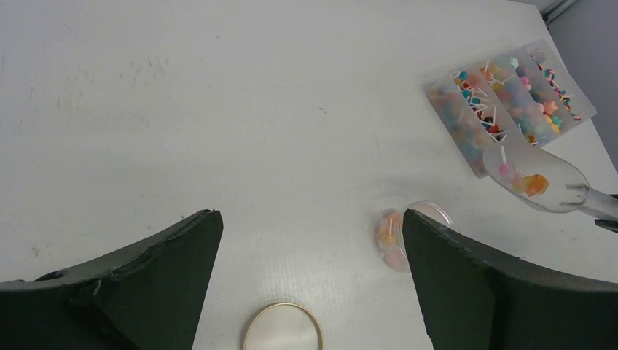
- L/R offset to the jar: Right: 10.0 cm.
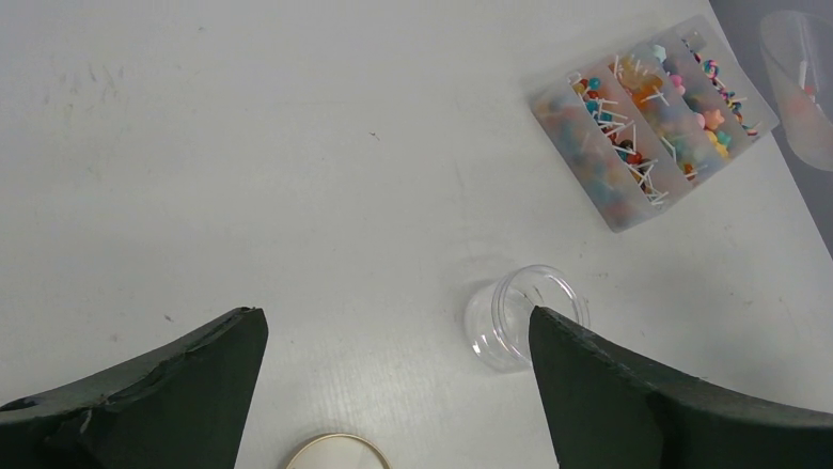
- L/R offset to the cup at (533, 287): Right: 11.6 cm.
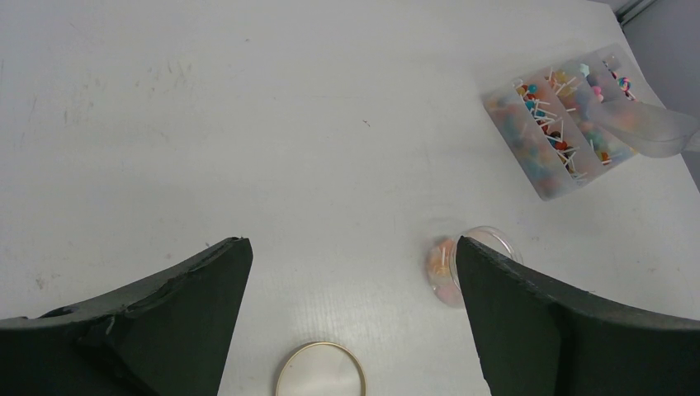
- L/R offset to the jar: Right: 10.0 cm.
